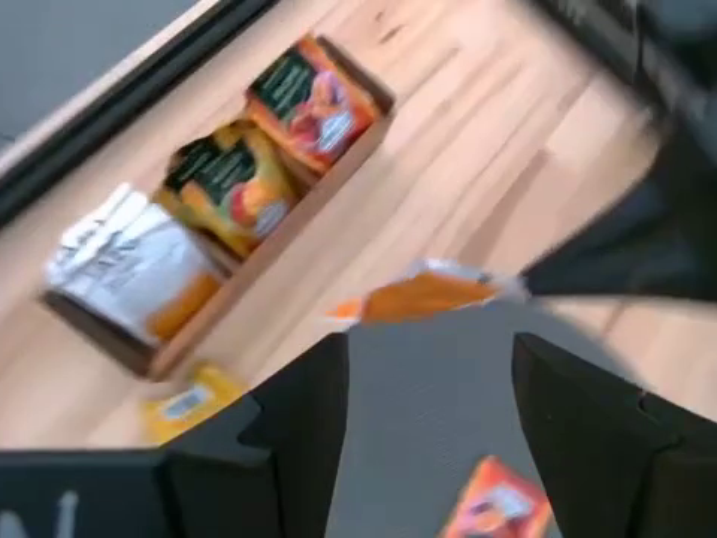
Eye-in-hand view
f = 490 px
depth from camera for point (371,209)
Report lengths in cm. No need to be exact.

38 cm

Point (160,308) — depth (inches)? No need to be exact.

12 in

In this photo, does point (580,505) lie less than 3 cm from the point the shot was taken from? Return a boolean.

False

